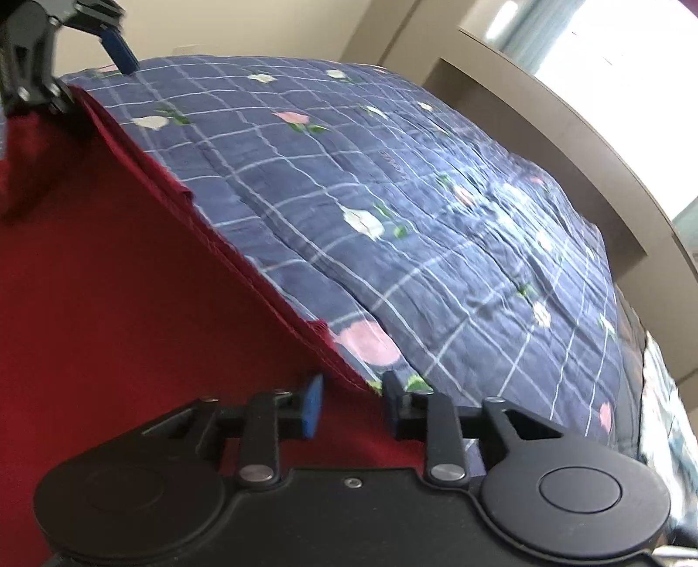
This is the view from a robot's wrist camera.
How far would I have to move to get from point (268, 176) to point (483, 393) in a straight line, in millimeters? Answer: Somewhere around 296 millimeters.
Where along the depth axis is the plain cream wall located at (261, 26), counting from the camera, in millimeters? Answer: 1035 millimeters.
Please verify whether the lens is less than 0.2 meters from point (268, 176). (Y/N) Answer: N
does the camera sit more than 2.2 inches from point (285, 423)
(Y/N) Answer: Y
